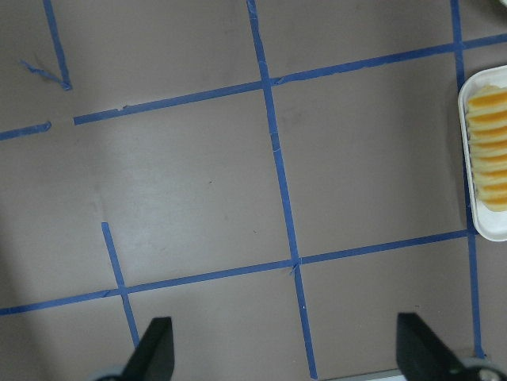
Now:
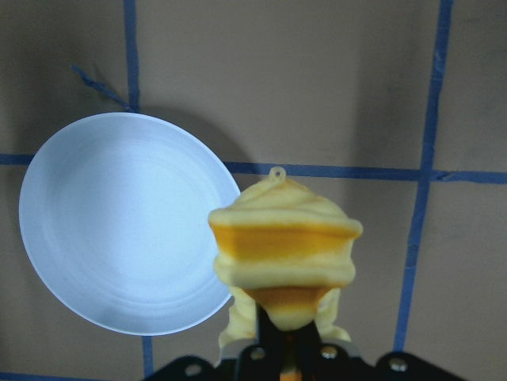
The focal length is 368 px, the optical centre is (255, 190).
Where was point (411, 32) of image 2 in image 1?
out of view
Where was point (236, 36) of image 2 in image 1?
[121, 20]
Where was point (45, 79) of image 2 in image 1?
[5, 77]
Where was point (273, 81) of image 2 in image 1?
[151, 43]
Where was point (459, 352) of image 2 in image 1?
[331, 206]
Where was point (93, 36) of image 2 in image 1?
[31, 41]
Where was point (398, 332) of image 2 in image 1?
[284, 201]
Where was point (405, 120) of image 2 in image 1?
[242, 49]
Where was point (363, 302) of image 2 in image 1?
[253, 184]
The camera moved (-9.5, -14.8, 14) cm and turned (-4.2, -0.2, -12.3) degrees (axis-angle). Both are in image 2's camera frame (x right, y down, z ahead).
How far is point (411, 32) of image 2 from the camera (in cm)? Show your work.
Same point in image 1: out of view, so can't triangulate
Estimated depth ≈ 28.1 cm
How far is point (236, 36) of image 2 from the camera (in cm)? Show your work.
Same point in image 1: (121, 20)
Lens distortion: small
Without the rotation = (121, 20) rotated by (4.2, 0.2, 12.3) degrees = (161, -40)
Shift in y = -40 - 36 = -76 px
Pixels from centre = -40 - 190 = -230 px
Depth = (focal length × move down - pixels from centre × move ahead) / shift = (368 × (-14.8) - (-230) × 14) / (-76) = (-5446.4 - (-3220)) / (-76) = -2226.4 / (-76) = 29.3 cm
